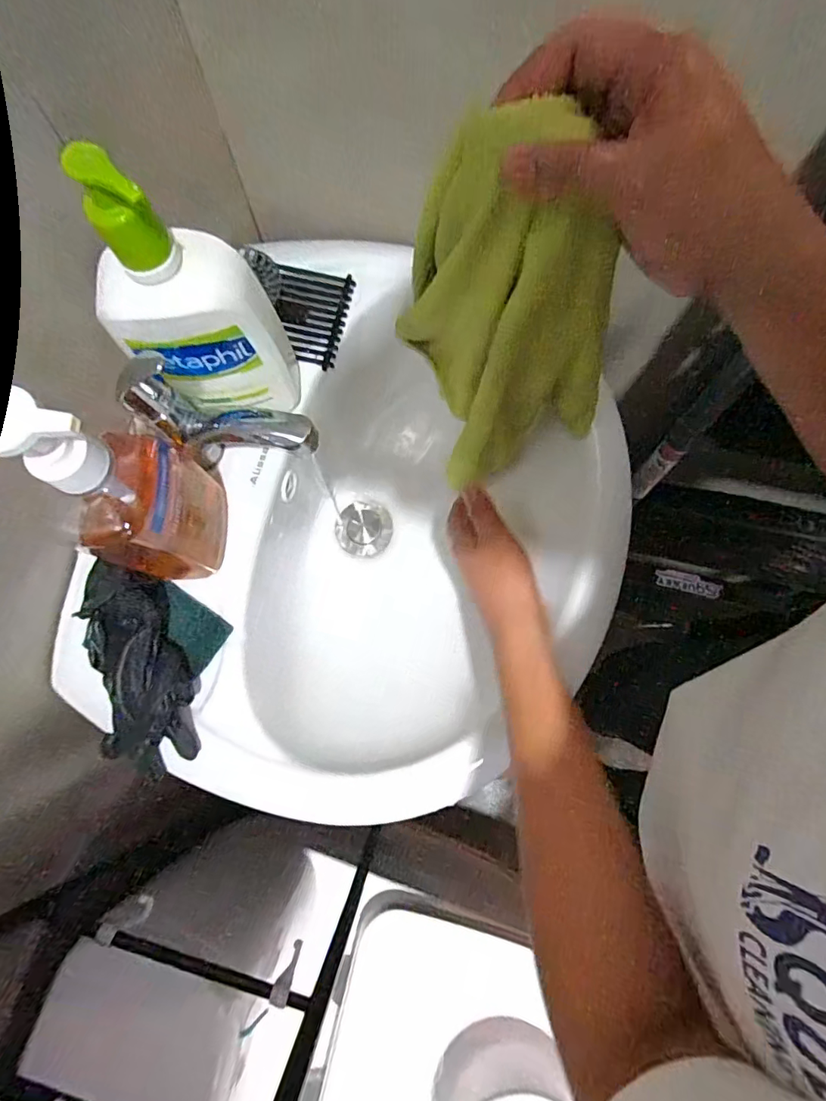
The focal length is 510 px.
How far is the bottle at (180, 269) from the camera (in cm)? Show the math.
Opposite edges: (70, 142), (295, 409)
Physical span ≈ 22.0 cm
Span in the image = √((295 - 70)² + (409 - 142)²) = 349 px
Distance from the camera = focal length · physical span / span in the image = 510 · 22.0 / 349 = 32.1 cm
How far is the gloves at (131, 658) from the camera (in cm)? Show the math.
Opposite edges: (119, 568), (157, 777)
Physical span ≈ 15.2 cm
Span in the image = √((157 - 119)² + (777 - 568)²) = 212 px
Distance from the camera = focal length · physical span / span in the image = 510 · 15.2 / 212 = 36.6 cm
